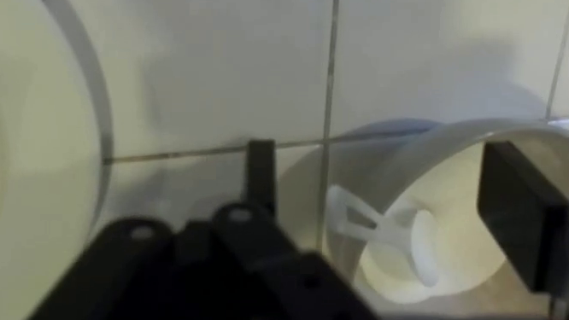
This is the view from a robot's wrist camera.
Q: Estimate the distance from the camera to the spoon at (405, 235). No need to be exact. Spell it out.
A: two hundred eighty-three millimetres
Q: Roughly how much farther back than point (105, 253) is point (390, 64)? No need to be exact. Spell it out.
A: one hundred fifty-eight millimetres
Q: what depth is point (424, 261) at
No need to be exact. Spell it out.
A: two hundred ninety-three millimetres
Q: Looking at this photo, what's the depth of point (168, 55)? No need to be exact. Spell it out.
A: two hundred forty millimetres
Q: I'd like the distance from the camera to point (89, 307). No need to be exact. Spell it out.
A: ninety-seven millimetres
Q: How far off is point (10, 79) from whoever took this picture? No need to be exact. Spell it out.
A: two hundred ten millimetres
